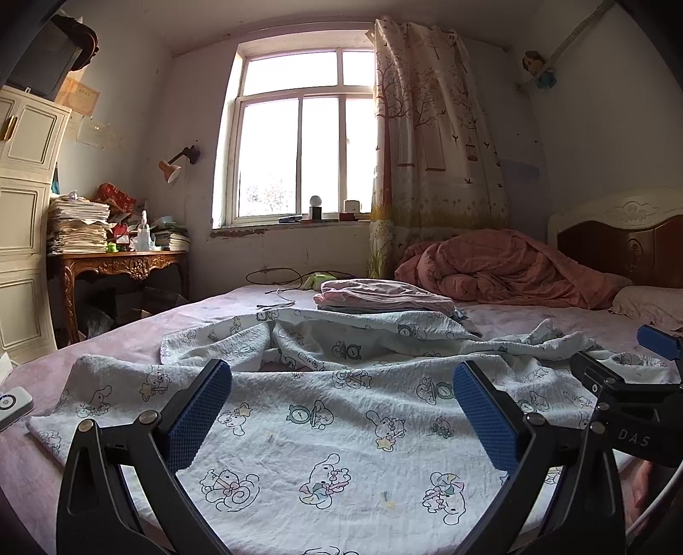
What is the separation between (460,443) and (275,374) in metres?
0.227

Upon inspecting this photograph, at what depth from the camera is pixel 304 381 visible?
300 mm

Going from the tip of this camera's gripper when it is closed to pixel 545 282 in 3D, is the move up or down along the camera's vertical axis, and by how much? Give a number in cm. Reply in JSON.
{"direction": "up", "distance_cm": 4.3}

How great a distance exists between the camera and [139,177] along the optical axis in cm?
138.5

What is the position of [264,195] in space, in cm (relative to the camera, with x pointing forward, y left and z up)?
(157.2, 48.4, 57.6)

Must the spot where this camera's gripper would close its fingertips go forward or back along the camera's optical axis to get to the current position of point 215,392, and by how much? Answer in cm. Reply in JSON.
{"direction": "back", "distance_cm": 3.8}

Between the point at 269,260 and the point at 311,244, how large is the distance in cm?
25.3

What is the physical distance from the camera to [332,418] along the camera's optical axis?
10.06 inches

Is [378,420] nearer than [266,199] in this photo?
Yes

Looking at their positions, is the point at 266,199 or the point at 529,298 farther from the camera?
the point at 266,199

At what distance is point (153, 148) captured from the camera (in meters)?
1.361

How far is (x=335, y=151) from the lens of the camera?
153.2 cm

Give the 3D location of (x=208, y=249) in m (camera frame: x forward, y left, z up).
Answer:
(1.425, 0.786, 0.211)

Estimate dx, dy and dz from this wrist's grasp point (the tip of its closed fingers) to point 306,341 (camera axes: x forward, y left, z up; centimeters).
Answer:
(30.4, 5.6, -6.1)

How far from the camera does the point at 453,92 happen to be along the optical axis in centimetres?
116.3

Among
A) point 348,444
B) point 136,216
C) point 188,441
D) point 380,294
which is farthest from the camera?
point 136,216

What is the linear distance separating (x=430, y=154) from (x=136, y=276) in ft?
5.425

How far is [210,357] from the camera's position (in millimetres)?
349

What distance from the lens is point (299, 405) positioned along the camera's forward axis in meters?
0.270

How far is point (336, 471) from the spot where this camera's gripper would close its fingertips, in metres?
0.120

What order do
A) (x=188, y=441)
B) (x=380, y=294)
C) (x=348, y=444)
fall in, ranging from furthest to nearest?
(x=380, y=294), (x=348, y=444), (x=188, y=441)

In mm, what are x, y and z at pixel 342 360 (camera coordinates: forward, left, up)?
(423, -4, -126)

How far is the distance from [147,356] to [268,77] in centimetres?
205.3

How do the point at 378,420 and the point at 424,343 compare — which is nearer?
the point at 378,420

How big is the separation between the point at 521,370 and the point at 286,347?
0.374m

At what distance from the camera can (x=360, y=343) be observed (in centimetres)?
44.1

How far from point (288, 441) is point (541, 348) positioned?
1.315 ft
